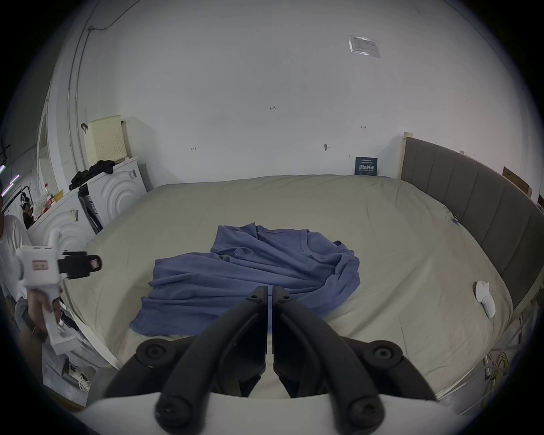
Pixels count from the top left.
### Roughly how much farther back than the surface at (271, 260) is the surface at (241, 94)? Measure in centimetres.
about 47.4 centimetres

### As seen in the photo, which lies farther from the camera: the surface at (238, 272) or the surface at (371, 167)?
the surface at (371, 167)

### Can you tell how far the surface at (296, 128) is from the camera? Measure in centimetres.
about 94.5 centimetres

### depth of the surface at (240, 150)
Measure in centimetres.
about 106.5 centimetres

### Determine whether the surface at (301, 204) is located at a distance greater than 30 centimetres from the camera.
yes

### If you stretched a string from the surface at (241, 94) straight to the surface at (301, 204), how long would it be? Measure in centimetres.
about 85.1 centimetres

